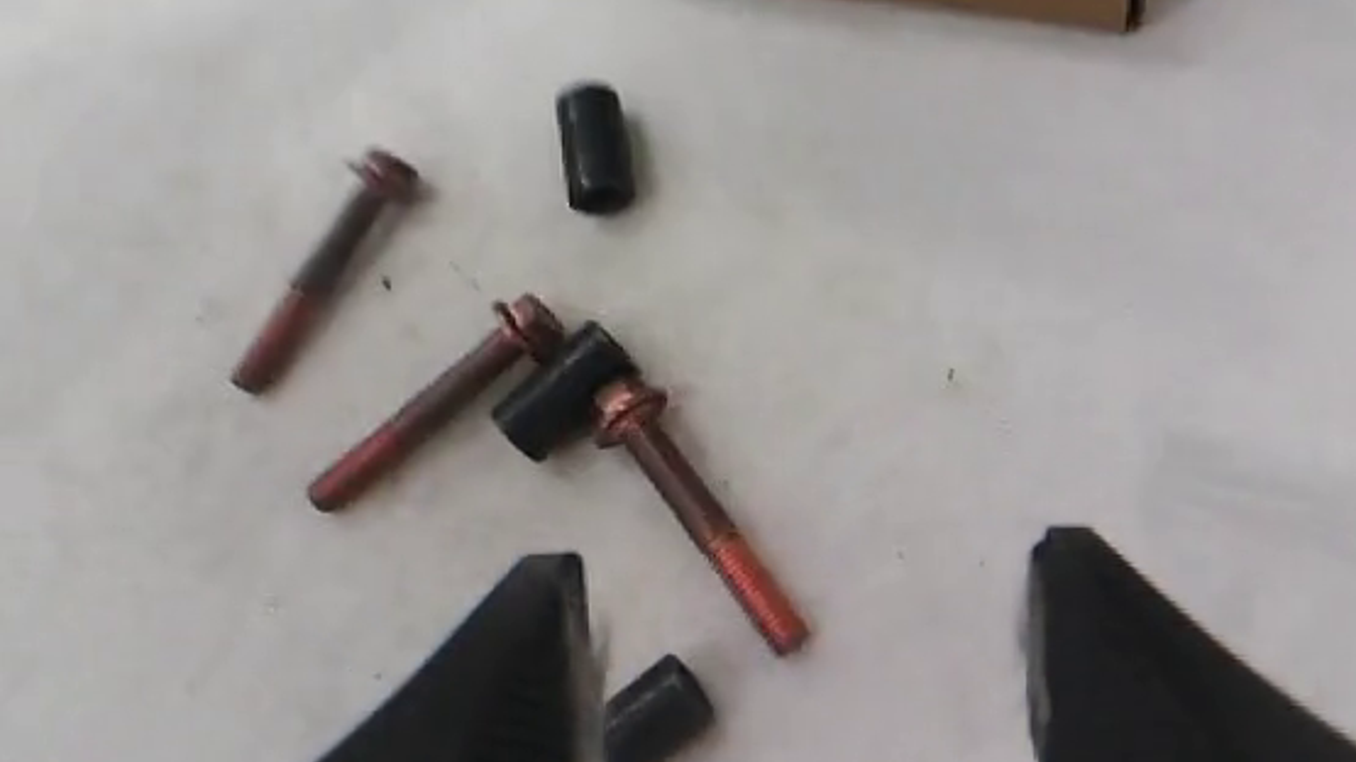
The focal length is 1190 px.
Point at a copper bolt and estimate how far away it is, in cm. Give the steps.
Position in the image: (528, 330)
Edge pixels: (311, 485), (550, 311)
Span in the image = √((550 − 311)² + (485 − 311)²) = 296 px
True span ≈ 7.5 cm
Depth = focal length × true span / span in the image = 1190 × 7.5 / 296 = 30.2 cm
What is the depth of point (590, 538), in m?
0.289
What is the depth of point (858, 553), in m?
0.274
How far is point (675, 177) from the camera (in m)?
0.323
